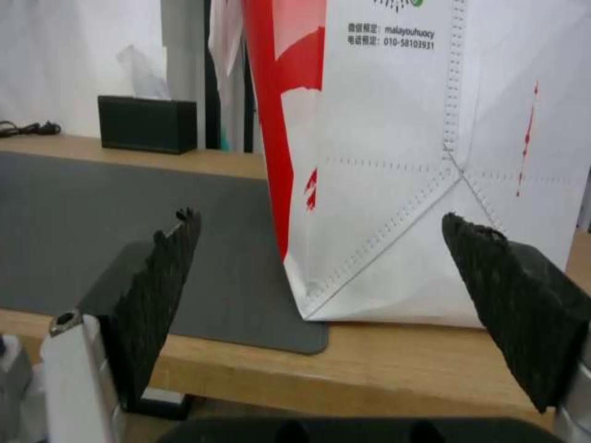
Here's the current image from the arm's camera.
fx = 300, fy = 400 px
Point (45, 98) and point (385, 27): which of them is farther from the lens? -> point (45, 98)
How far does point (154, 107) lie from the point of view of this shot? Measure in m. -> 0.712 metres
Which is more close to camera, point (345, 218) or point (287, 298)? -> point (345, 218)
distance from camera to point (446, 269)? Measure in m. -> 0.209 metres
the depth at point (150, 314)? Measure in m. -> 0.089 metres
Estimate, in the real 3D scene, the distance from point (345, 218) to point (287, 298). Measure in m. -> 0.077 metres
